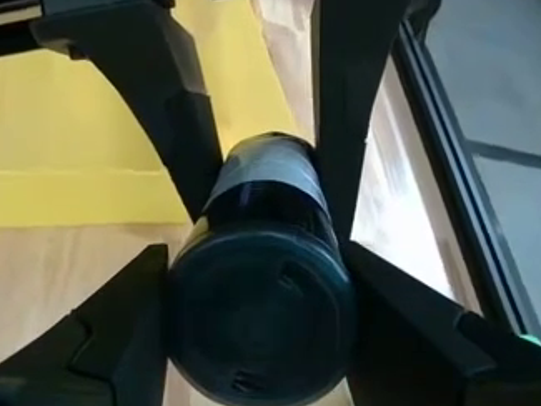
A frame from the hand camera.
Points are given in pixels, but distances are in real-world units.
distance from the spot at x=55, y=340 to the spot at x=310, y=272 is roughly 3.9 centimeters
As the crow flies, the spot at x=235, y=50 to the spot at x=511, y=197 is 183.1 centimeters.
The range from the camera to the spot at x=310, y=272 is 8.5 centimeters.
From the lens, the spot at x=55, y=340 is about 6.5 centimeters away.
